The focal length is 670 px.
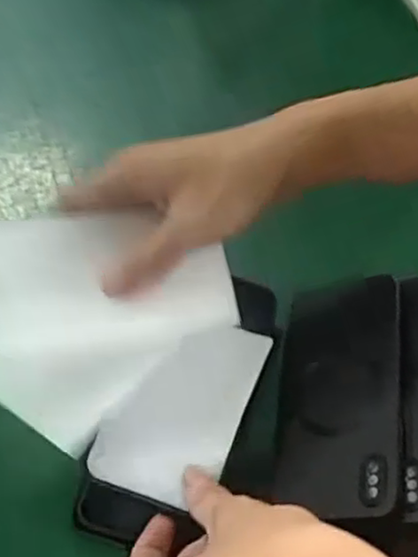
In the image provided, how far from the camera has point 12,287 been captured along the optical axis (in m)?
0.338

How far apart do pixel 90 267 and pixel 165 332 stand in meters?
0.051

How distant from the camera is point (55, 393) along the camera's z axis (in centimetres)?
33.8

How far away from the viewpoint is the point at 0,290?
0.338 m

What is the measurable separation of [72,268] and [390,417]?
182mm

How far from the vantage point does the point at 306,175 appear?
33.2 cm

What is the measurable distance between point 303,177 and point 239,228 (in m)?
0.041

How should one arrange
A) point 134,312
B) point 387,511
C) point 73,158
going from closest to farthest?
point 387,511
point 134,312
point 73,158

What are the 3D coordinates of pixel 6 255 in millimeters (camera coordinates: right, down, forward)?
(-99, -11, 339)

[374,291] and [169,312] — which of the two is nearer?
[169,312]

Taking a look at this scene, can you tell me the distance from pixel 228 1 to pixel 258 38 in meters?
0.061

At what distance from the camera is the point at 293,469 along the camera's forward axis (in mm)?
345

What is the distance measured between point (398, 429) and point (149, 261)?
156mm

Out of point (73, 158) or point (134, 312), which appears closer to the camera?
point (134, 312)

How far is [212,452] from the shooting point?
1.160ft

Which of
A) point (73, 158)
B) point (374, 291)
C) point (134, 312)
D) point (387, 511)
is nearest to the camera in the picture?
point (387, 511)

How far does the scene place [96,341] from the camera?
348 millimetres

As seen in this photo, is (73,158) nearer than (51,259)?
No

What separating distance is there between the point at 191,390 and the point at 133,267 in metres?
0.074

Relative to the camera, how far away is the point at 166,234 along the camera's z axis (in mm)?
339

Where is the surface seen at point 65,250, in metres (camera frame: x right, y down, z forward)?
(-0.070, -0.013, 0.340)

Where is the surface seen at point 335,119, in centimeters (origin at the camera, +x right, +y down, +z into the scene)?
(6.1, -7.6, 31.9)

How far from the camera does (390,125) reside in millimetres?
318
